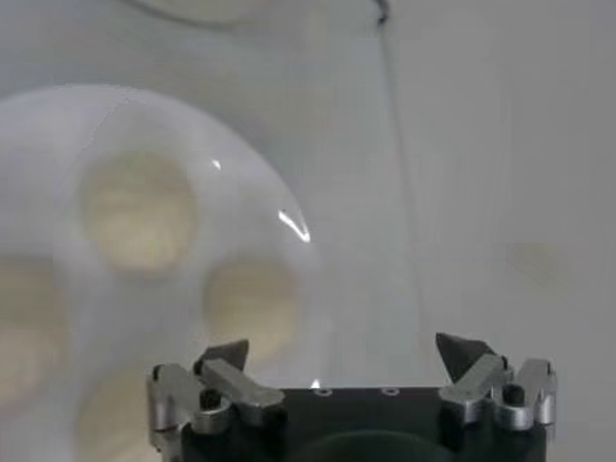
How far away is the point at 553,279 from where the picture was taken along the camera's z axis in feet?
1.434

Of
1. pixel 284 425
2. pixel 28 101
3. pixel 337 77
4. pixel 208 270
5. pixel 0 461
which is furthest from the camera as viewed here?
pixel 337 77

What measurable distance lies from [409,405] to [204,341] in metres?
0.219

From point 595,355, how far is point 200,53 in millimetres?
436

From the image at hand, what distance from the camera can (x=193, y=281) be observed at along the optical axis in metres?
0.346

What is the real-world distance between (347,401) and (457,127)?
448 millimetres

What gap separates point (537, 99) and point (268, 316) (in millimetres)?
346

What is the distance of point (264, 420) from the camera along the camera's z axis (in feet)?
0.478

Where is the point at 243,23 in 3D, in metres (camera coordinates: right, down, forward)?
(-0.058, -0.191, 0.429)

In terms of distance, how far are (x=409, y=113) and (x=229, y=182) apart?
290mm

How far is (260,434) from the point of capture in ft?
0.466

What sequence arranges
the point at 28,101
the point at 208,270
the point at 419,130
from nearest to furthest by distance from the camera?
the point at 28,101 → the point at 208,270 → the point at 419,130

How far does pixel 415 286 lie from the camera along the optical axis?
1.687 feet

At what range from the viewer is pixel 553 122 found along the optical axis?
45.0 cm

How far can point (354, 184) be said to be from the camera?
481 mm

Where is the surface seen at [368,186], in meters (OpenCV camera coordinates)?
(0.065, -0.048, 0.495)

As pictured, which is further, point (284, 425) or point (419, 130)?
point (419, 130)

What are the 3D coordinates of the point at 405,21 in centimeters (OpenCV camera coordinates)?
(12.8, -27.3, 60.1)

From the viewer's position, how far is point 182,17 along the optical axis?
1.268ft

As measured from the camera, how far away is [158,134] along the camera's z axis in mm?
341

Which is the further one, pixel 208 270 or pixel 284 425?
pixel 208 270

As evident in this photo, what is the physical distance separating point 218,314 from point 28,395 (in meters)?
0.129

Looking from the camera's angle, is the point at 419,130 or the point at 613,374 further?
the point at 419,130
